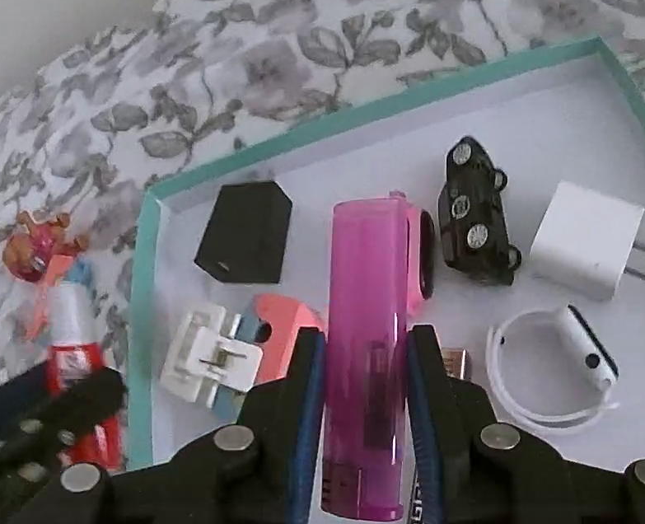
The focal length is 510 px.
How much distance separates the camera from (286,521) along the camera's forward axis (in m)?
0.069

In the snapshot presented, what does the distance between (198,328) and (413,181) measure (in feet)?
0.442

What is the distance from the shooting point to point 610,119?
23.0 cm

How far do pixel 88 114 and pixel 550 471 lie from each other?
493 millimetres

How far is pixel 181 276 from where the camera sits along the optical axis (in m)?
0.310

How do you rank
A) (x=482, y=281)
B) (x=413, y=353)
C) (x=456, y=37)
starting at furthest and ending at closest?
(x=456, y=37) → (x=482, y=281) → (x=413, y=353)

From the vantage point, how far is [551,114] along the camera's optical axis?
0.246m

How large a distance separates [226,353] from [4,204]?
382mm

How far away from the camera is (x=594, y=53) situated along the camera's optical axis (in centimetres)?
22.9

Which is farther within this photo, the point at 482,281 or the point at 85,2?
the point at 85,2

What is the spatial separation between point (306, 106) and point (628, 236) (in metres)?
0.219

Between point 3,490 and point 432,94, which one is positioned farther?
point 432,94

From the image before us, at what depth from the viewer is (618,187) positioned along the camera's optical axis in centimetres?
21.7

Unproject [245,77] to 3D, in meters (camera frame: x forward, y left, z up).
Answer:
(0.354, 0.059, 0.135)

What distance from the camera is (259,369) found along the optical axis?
23.8 cm

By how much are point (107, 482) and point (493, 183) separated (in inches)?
8.29

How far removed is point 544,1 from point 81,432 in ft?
1.138

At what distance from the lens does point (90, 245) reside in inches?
14.41

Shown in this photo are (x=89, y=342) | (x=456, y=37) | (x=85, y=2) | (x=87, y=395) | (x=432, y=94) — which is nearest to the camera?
(x=87, y=395)

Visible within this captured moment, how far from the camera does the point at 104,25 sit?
54.4 centimetres

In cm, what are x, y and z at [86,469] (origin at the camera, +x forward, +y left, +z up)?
(7.2, 3.9, -3.5)

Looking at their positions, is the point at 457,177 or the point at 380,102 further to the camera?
the point at 380,102

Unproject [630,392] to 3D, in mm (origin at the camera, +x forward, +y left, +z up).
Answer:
(182, -129, -59)
